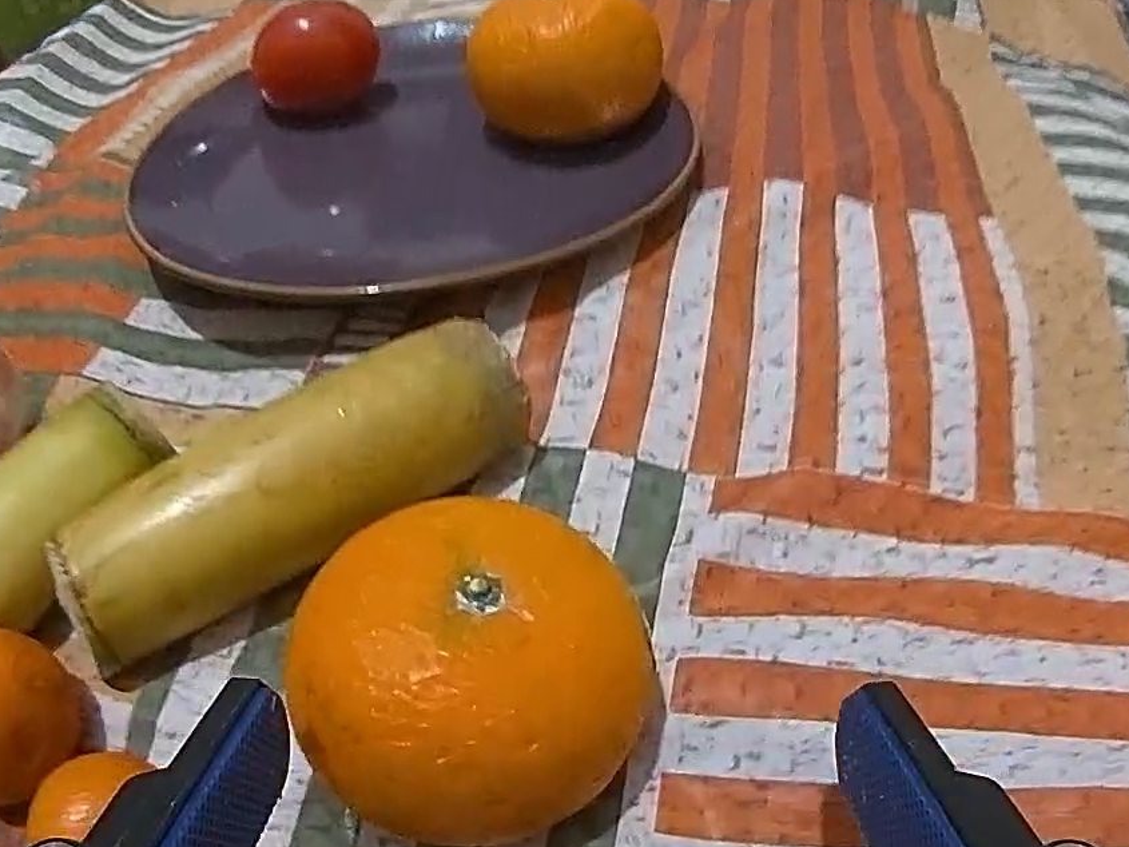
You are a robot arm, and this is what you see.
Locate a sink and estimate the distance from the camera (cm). I'd need a view that shows the sink, and this one doesn't.
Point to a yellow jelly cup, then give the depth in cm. I don't see a yellow jelly cup.
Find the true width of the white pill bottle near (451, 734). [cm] There isn't a white pill bottle in this view.
